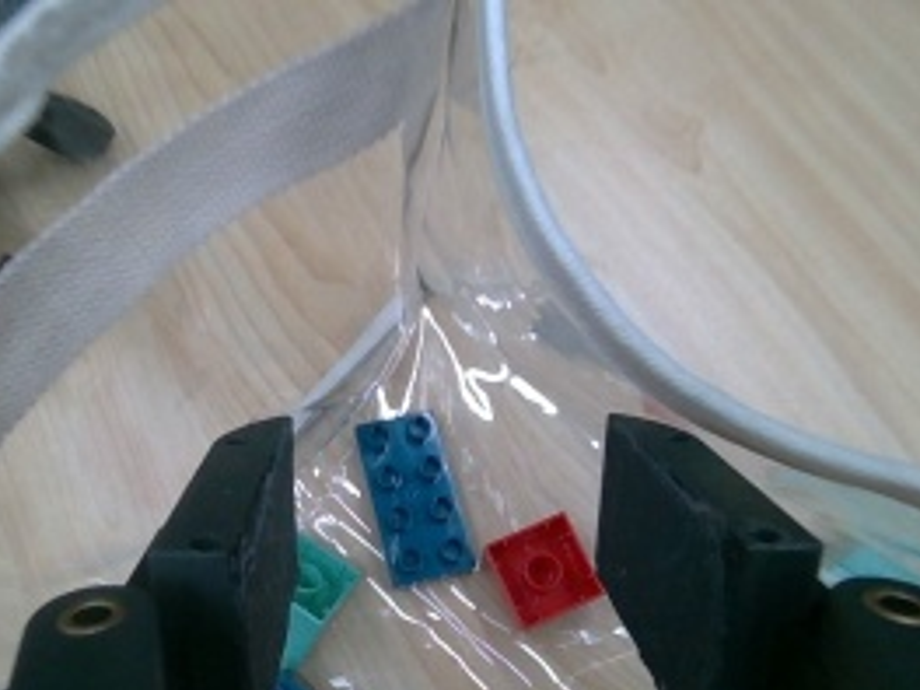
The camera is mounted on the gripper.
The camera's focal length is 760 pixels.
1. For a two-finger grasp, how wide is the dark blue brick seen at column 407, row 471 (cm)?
2.9
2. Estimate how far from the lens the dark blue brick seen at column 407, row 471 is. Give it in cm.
28.6
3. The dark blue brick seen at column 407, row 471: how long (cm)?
6.0
